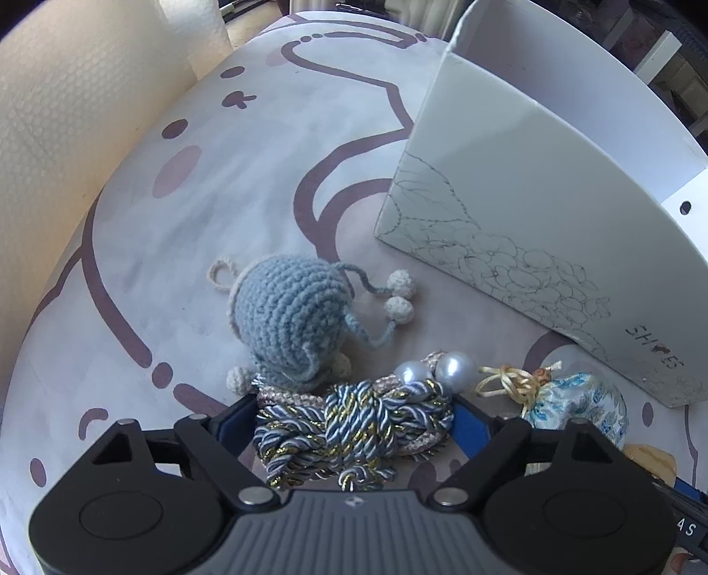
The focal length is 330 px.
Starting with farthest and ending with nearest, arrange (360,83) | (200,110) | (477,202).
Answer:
(360,83) > (200,110) > (477,202)

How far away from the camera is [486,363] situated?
0.172m

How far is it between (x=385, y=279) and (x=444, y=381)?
0.070m

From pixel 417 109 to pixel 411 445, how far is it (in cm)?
24.8

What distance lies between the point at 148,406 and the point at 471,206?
7.18 inches

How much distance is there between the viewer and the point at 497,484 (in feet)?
0.218

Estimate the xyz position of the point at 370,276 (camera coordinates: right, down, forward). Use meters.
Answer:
(0.009, -0.025, 0.176)

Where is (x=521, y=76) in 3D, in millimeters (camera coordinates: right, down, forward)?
(172, -251, 233)

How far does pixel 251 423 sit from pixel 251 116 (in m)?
0.216

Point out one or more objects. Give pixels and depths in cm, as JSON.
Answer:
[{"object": "patterned tablecloth", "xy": [199, 208], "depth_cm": 17.9}, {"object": "blue crocheted mouse", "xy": [288, 314], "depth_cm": 11.6}]

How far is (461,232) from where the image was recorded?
143 millimetres

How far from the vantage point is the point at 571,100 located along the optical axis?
225 mm

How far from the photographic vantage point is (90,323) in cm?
15.3

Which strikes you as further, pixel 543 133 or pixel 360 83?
pixel 360 83

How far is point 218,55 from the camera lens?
0.251m

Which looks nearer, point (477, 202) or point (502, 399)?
point (477, 202)

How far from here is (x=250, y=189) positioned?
18.5 centimetres

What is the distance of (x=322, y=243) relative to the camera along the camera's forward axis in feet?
0.589
